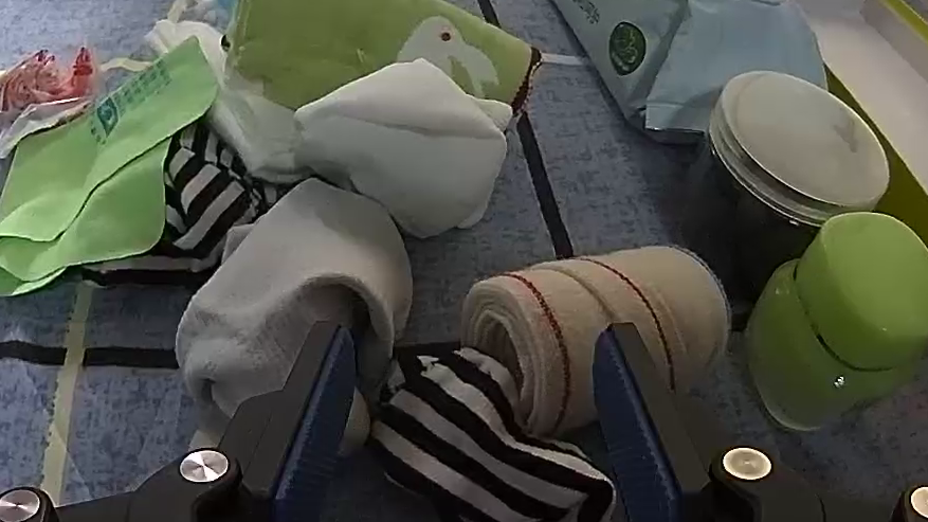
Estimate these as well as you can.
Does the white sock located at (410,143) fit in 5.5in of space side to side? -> yes
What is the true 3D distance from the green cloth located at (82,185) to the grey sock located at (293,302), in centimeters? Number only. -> 12.6
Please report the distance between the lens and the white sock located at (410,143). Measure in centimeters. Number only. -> 19.2
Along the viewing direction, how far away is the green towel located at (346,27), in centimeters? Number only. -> 22.5
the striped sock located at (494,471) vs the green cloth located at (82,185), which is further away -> green cloth
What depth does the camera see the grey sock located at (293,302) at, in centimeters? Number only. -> 14.8
